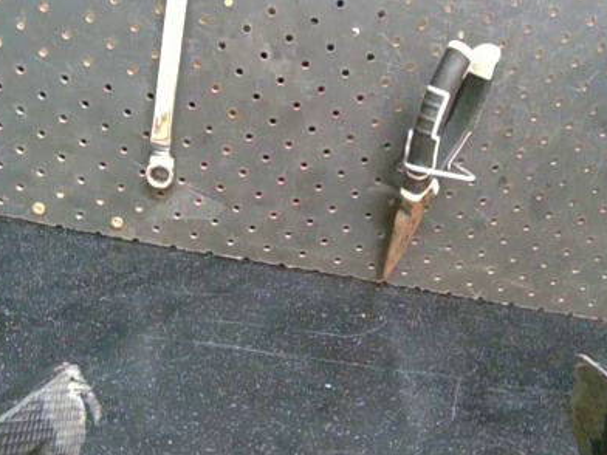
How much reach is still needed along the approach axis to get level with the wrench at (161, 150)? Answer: 230 mm along the approach axis.
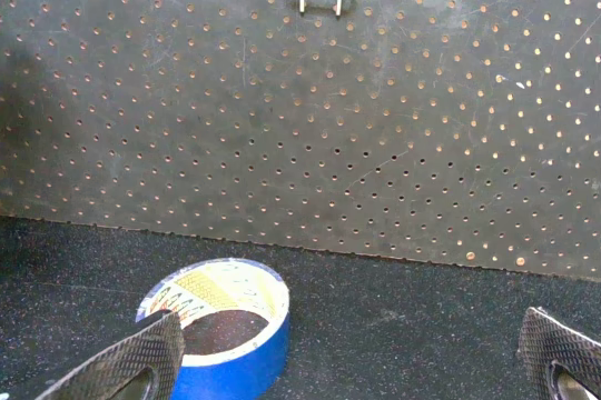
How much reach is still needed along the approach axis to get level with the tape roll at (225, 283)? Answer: 133 mm along the approach axis.
